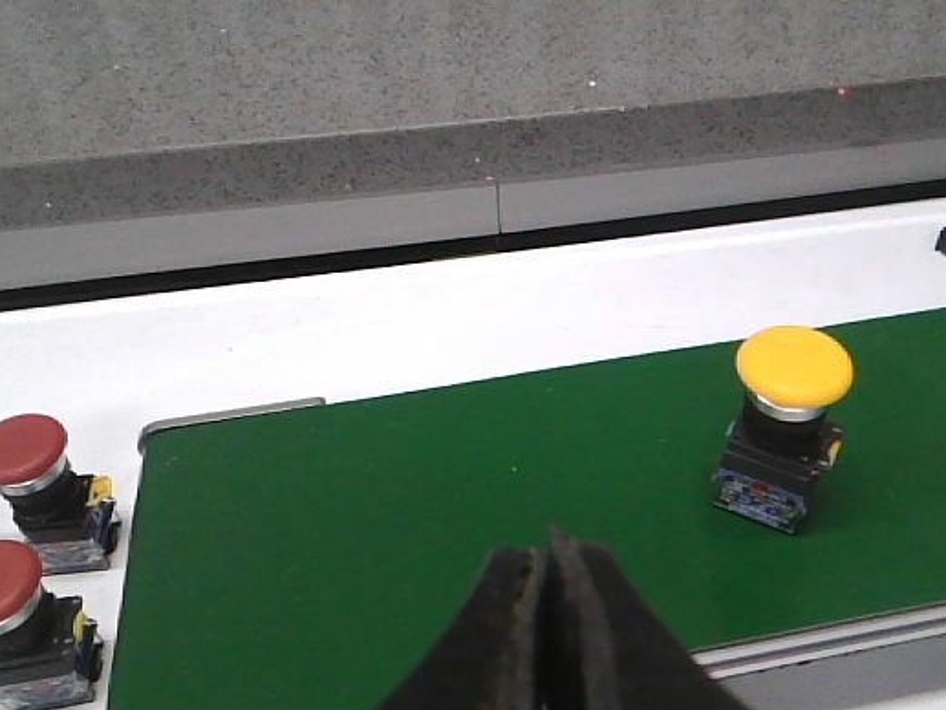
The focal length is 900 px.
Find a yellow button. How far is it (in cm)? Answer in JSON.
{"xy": [798, 366], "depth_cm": 30.3}
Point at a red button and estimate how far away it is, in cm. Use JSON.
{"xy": [21, 447], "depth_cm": 37.4}
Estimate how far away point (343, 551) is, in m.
0.343
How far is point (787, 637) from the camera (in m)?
0.319
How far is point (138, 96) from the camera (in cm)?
53.9
